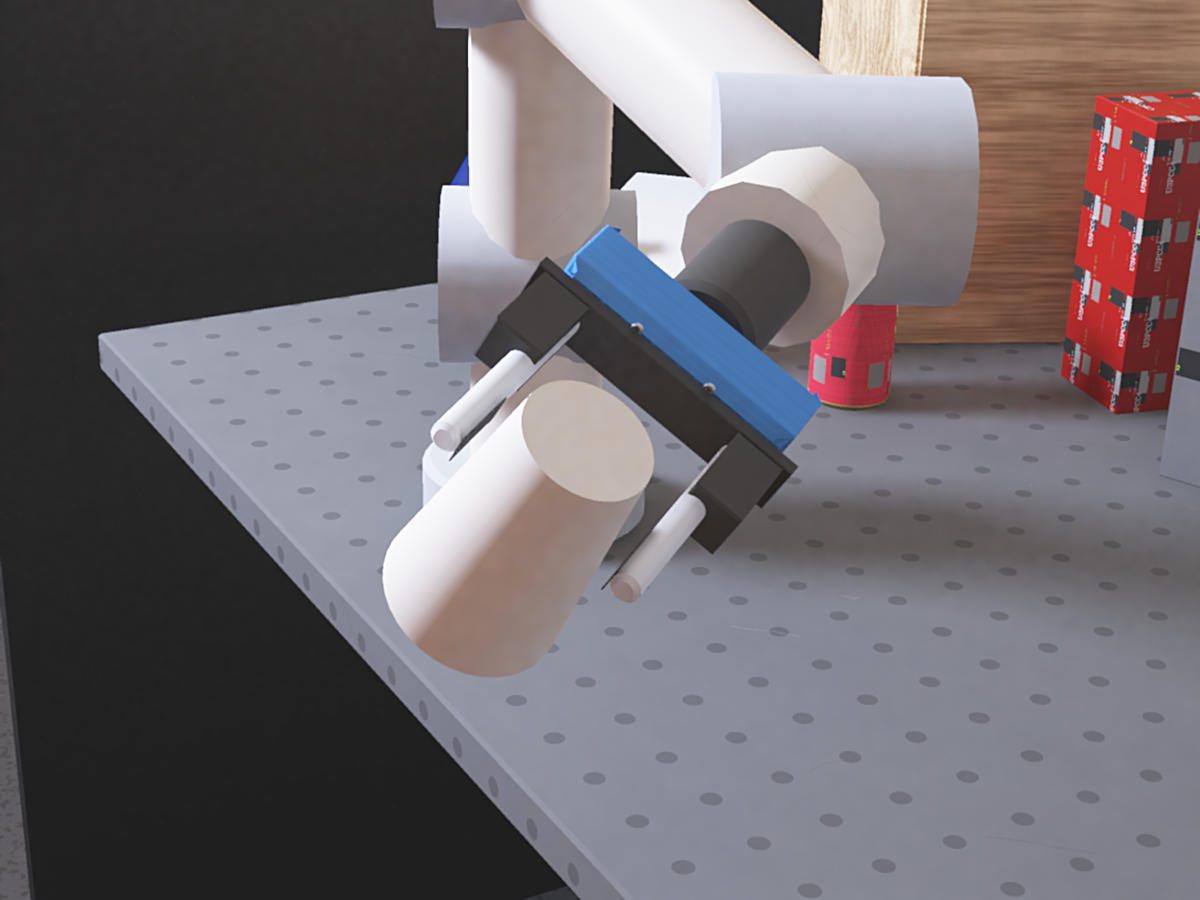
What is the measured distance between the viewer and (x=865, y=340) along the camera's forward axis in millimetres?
1279

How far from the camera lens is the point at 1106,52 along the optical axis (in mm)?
1344

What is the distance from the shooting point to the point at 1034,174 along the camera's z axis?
1373 millimetres

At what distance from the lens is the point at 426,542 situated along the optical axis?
2.198 feet

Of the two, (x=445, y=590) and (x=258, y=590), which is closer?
(x=445, y=590)

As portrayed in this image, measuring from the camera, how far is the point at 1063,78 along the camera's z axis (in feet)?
4.423

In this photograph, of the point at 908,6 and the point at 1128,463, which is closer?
the point at 1128,463

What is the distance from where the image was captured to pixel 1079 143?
53.84 inches

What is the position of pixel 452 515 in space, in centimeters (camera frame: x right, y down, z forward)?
(-4.8, 2.1, 65.8)

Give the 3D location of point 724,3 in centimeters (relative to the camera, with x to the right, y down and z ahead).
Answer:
(5.5, -19.6, 88.2)

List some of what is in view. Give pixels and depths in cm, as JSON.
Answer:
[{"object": "box", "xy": [1134, 249], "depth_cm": 126.9}]

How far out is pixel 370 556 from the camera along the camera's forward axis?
1.092 meters

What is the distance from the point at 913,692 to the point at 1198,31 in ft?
1.955

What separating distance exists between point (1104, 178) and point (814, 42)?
30.31 inches

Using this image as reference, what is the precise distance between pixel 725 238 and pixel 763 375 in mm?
69

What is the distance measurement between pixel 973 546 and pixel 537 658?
487mm

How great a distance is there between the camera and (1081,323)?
1.338 meters

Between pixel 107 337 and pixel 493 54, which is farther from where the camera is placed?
pixel 107 337
